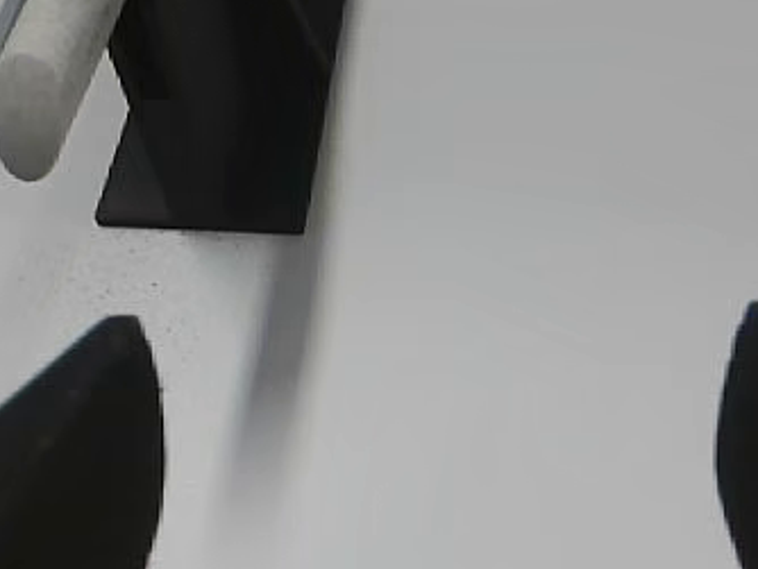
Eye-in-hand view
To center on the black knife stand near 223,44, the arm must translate left.
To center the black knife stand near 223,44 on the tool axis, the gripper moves 7.7 cm left and 5.4 cm down.
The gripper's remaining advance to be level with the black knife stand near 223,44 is 29.2 cm.
